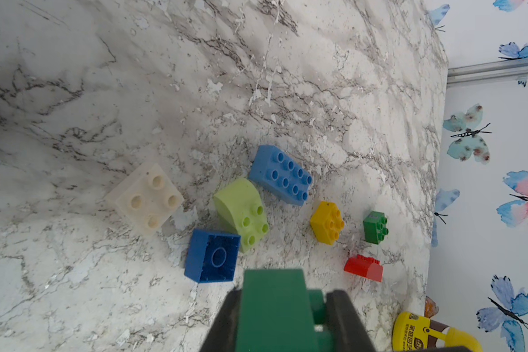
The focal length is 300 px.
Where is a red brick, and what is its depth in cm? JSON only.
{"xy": [363, 268], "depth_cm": 38.7}
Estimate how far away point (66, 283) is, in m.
0.172
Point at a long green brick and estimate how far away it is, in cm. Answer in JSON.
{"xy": [274, 305], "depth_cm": 7.8}
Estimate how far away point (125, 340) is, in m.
0.194
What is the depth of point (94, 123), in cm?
18.3
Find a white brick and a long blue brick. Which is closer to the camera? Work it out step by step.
White brick: at (147, 201), depth ≈ 19.6 cm
Long blue brick: at (282, 174), depth ≈ 27.9 cm
Comparison: 19.6 < 27.9
Closer: white brick
